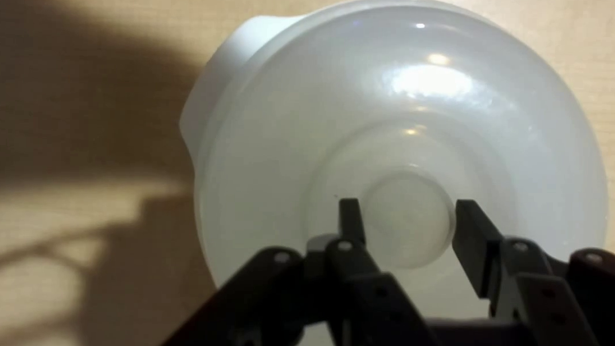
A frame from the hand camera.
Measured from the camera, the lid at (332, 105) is 7 in away.
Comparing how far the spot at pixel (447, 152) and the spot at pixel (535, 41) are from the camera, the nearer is the spot at pixel (447, 152).
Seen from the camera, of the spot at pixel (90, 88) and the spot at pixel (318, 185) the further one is the spot at pixel (90, 88).
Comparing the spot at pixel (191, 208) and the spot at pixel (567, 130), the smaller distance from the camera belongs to the spot at pixel (567, 130).
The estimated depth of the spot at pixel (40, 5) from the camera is 12 in.
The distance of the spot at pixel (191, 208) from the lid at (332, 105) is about 7 in.
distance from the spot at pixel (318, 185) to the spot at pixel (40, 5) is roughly 10 in
